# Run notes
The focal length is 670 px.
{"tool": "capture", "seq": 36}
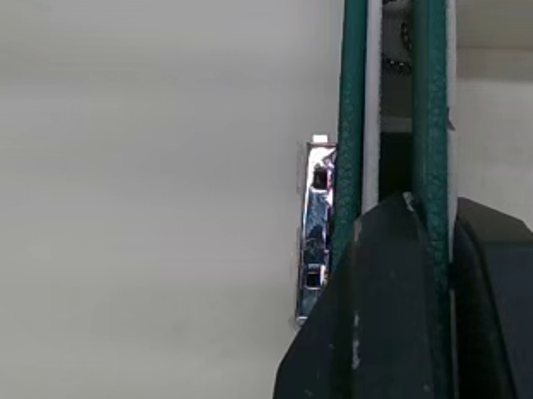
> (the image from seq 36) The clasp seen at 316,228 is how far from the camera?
112 mm
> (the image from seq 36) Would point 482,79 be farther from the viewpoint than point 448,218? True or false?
true
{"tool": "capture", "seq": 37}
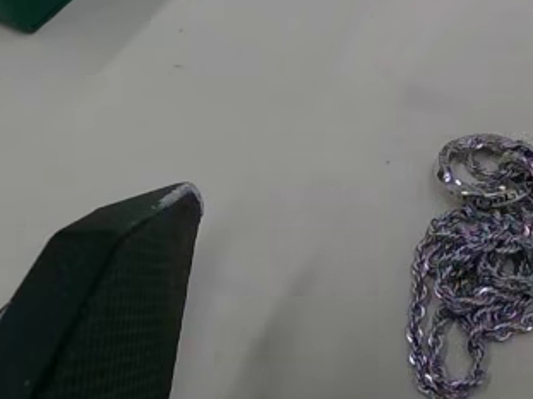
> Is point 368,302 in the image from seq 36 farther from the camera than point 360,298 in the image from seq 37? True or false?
false
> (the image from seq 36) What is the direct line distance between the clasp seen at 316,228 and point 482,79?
40 mm
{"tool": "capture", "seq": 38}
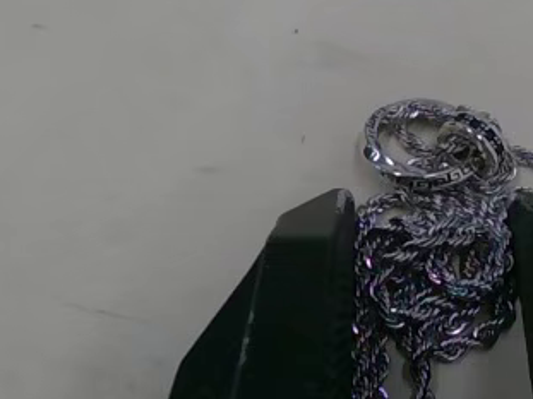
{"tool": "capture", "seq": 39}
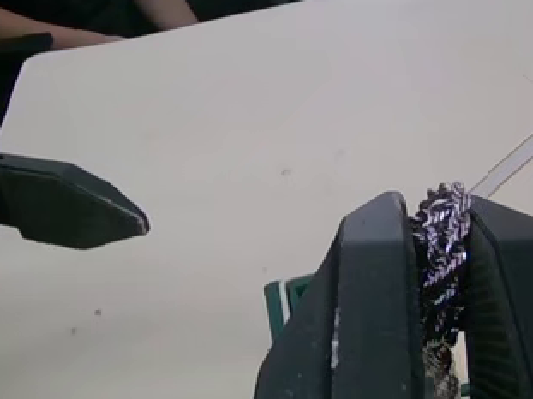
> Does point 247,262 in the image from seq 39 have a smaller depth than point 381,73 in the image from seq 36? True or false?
false
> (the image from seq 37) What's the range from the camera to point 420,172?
129 mm
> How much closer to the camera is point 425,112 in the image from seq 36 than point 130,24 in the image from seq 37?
76 mm
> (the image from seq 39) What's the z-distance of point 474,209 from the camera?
86 mm
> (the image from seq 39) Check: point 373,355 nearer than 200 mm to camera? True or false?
true
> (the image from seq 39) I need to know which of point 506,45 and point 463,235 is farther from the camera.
point 506,45
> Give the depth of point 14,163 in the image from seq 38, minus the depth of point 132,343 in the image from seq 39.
-217 mm
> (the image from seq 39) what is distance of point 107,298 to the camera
366 mm
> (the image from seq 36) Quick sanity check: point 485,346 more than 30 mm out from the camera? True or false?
true
